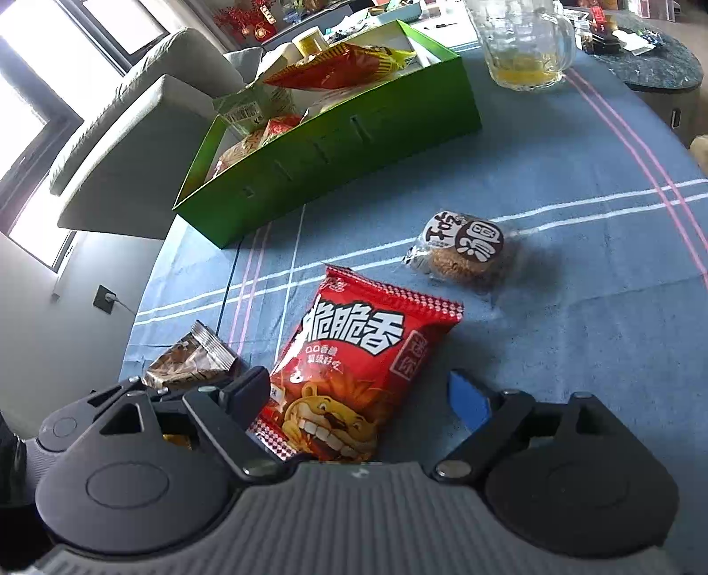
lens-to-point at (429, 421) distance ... 0.150m.
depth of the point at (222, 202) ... 0.265m.
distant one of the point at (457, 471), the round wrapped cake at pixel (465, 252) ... The round wrapped cake at pixel (465, 252).
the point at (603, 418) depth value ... 0.064m.
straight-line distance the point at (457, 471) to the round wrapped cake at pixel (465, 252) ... 0.122m.
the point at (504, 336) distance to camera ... 0.153m.
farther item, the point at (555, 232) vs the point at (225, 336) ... The point at (225, 336).
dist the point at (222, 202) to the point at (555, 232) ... 0.258m.
